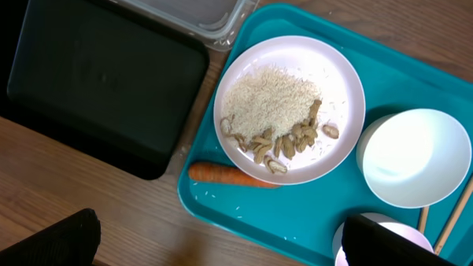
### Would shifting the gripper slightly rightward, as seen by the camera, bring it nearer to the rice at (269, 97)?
yes

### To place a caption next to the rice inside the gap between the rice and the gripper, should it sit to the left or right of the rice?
left

